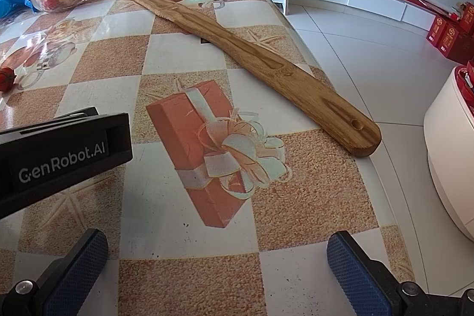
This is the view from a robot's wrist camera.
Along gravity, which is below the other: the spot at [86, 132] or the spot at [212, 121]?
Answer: The spot at [212, 121] is lower.
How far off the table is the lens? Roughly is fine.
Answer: The camera is at 115 millimeters.
